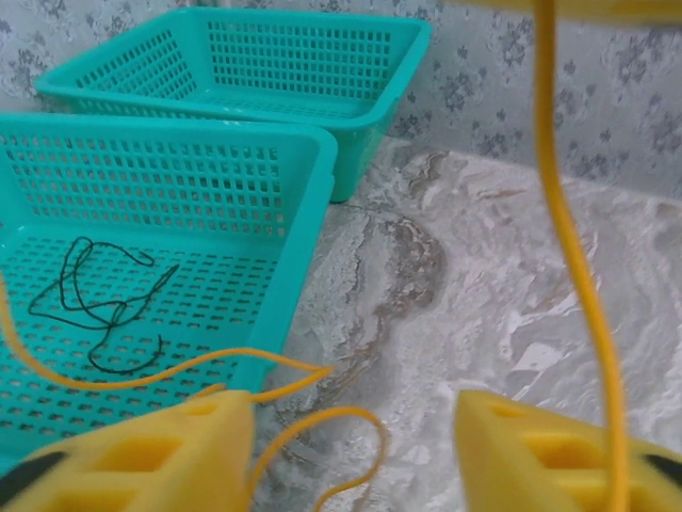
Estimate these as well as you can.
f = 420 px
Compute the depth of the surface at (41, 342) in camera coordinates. Approximately 307 mm.
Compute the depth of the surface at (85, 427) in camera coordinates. Approximately 261 mm.
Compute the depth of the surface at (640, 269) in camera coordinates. Approximately 339 mm.
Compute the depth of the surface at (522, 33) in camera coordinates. Approximately 437 mm.
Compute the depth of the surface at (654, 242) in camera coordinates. Approximately 360 mm.
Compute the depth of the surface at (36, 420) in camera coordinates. Approximately 265 mm.
